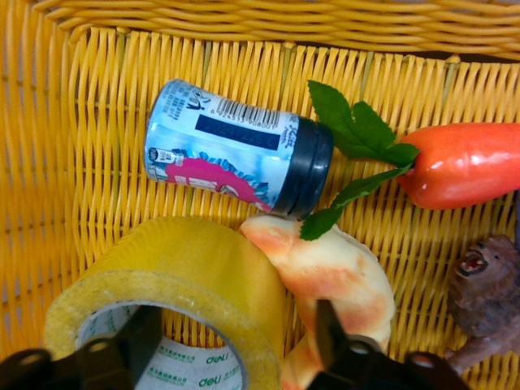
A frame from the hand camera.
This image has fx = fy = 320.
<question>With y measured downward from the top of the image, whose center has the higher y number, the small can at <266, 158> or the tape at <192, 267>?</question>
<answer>the tape</answer>
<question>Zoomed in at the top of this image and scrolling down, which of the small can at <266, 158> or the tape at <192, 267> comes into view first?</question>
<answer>the small can</answer>
